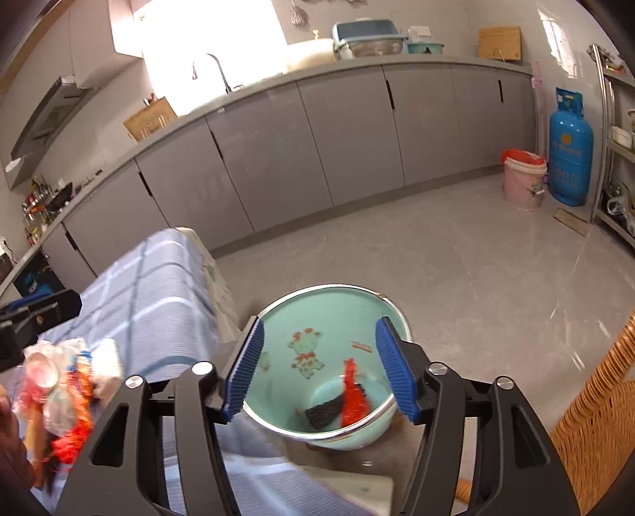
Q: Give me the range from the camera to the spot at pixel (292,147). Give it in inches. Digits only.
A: 40.0
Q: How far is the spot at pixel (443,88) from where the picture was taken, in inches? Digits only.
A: 35.3
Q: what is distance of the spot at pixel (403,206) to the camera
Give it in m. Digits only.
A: 1.203
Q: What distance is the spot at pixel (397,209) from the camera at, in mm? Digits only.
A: 1193
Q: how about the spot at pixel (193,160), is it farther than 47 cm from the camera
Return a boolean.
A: True
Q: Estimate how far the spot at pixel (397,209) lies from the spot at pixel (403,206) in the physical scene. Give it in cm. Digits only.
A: 4.6
